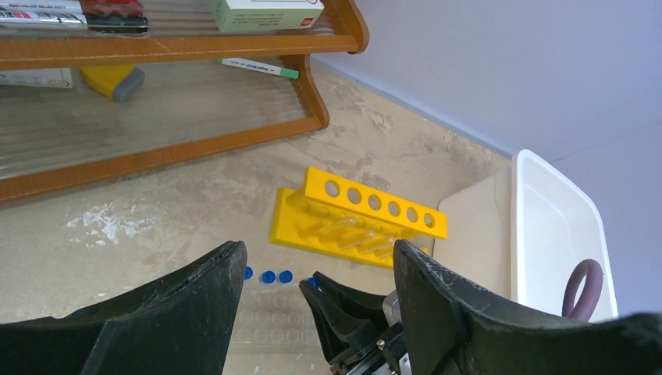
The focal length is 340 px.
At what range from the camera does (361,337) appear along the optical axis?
238mm

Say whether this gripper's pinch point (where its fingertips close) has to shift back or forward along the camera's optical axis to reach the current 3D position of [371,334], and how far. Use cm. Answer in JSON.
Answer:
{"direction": "forward", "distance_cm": 9.1}

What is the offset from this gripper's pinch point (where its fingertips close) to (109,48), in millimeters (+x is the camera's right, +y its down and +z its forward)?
(-166, -134, 107)

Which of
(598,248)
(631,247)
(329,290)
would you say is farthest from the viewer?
(631,247)

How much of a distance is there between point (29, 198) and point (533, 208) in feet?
2.37

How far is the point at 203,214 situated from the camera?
1.344 feet

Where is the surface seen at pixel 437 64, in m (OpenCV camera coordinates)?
(0.184, -0.229, 0.605)

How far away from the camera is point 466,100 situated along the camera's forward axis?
691 mm

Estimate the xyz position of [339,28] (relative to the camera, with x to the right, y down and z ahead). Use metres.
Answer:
(0.005, -0.199, 0.411)

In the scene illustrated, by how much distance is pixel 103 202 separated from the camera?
0.36 metres

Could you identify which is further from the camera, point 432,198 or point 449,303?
point 432,198

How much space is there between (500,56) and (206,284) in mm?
639

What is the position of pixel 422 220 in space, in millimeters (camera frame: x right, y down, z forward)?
(122, 42, 471)

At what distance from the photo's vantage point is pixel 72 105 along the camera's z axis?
0.37m

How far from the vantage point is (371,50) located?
585 millimetres

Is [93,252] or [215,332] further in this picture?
[93,252]

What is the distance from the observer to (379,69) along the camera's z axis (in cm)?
62.6

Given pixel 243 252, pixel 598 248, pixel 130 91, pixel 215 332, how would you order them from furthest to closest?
1. pixel 598 248
2. pixel 130 91
3. pixel 243 252
4. pixel 215 332

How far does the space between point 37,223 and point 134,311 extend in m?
0.35

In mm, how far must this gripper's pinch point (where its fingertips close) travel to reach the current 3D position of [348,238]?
317

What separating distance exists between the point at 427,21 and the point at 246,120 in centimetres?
32.1

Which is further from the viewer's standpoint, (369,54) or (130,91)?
(369,54)

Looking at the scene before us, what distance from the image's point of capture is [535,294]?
1.967 feet

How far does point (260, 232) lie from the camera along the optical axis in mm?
439

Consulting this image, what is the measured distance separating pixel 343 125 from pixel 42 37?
16.05 inches

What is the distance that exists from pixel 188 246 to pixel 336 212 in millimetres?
181

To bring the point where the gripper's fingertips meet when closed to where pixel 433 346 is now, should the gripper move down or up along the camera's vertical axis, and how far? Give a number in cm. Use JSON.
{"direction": "down", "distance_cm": 1.8}
